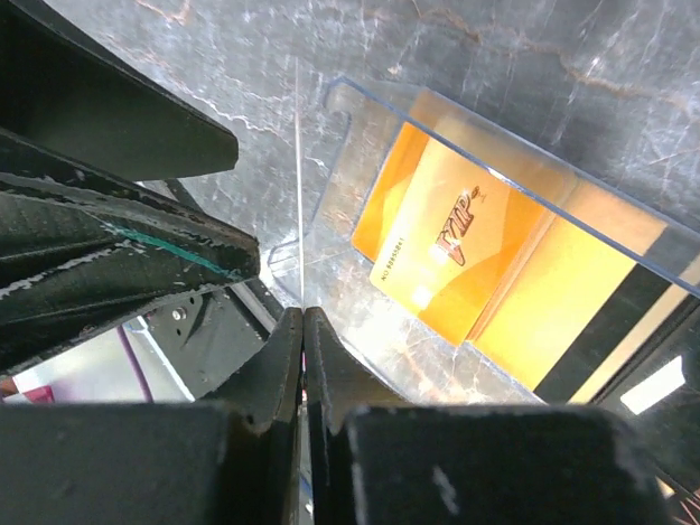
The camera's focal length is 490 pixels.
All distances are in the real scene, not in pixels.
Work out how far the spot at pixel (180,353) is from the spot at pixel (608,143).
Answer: Close to 34.3 cm.
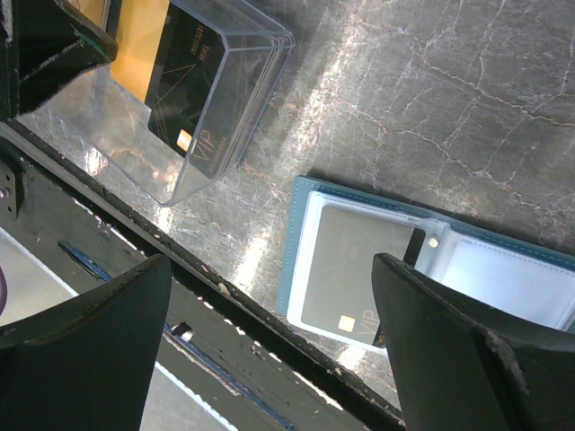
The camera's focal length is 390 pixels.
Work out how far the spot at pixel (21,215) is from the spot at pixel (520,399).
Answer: Close to 45.6 cm.
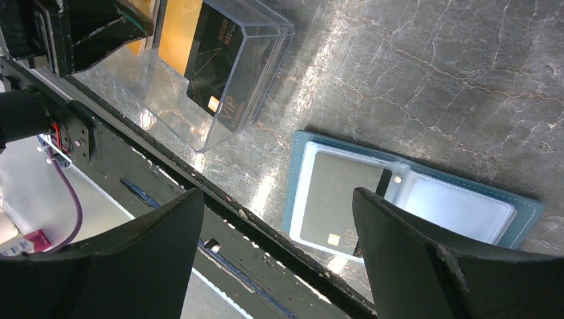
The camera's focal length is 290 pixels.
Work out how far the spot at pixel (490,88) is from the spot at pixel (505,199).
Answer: Close to 6.6 cm.
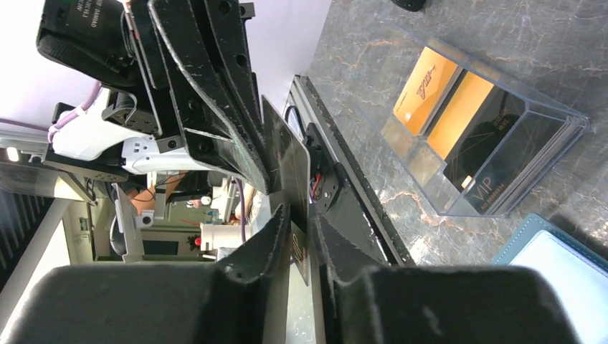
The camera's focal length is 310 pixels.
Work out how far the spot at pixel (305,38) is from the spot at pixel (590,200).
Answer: Close to 65.9 cm.
